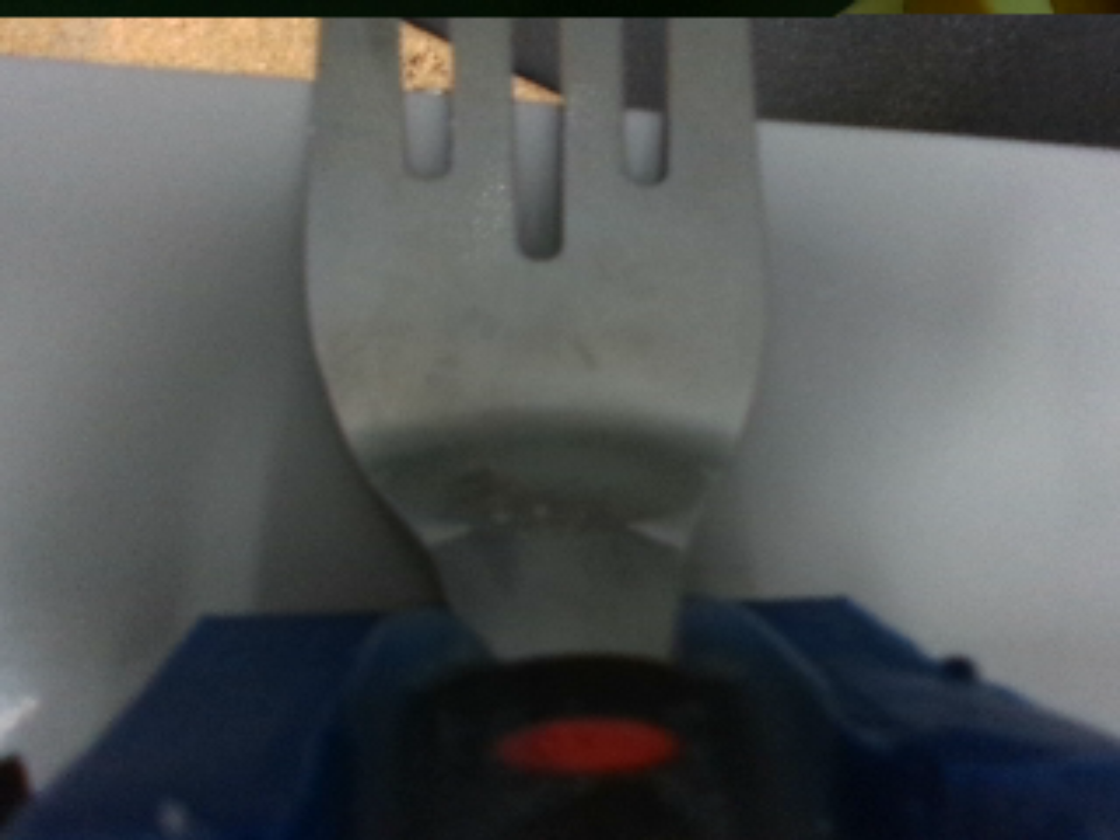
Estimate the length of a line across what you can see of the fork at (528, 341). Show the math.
Physical size ≈ 4.0 cm
Opposite edges: (316, 341), (761, 341)
Size in pixels = 761 - 316 = 445 px
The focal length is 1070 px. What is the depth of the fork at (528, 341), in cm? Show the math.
Depth = focal length * physical size / size in pixels = 1070 * 4.0 / 445 = 9.6 cm
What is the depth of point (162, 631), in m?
0.09
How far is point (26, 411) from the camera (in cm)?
9.1
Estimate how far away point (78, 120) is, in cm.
9.7
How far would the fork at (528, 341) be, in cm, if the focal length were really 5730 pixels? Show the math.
Depth = focal length * physical size / size in pixels = 5730 * 4.0 / 445 = 51.5 cm
